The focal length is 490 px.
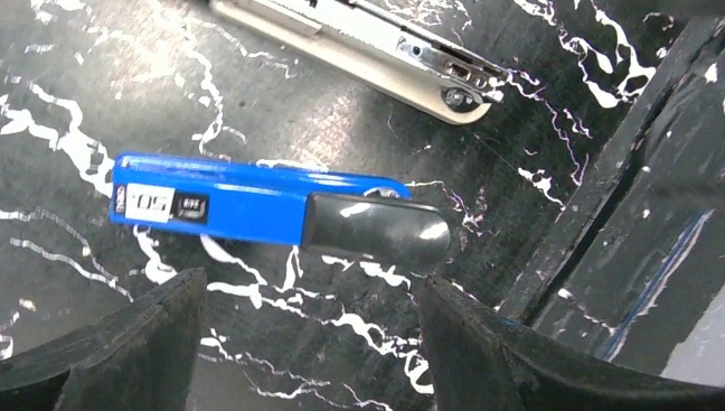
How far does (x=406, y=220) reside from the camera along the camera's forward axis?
0.20m

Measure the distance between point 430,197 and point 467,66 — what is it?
0.242 feet

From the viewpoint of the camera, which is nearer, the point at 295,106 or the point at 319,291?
the point at 295,106

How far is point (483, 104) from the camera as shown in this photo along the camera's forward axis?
0.895ft

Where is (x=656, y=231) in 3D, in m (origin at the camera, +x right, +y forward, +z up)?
(0.198, 0.345, -0.018)

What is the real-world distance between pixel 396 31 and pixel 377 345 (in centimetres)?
17.1

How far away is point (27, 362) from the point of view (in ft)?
0.24

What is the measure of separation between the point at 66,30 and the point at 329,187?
13.4 cm

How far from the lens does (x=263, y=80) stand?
23.5 cm

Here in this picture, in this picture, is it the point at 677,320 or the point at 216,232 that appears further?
the point at 677,320

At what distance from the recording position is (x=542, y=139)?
29.7 centimetres

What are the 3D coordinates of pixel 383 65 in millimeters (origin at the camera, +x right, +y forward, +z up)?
(10, 244, 69)

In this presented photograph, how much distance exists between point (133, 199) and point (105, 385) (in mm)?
130

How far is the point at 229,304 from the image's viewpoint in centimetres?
24.8

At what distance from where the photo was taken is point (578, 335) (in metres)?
0.34

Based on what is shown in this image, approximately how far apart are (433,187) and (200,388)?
0.554 ft

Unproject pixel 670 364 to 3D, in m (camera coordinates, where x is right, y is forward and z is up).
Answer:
(0.226, 0.370, -0.117)

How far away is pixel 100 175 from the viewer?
21.5 centimetres

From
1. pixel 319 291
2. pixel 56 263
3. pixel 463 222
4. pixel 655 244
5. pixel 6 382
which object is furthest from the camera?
pixel 655 244

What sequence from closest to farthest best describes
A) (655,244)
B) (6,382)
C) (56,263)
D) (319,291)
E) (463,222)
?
(6,382) < (56,263) < (319,291) < (463,222) < (655,244)

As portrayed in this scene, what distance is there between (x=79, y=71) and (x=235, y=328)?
146 mm

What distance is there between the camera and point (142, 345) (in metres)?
0.09

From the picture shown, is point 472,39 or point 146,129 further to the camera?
point 472,39
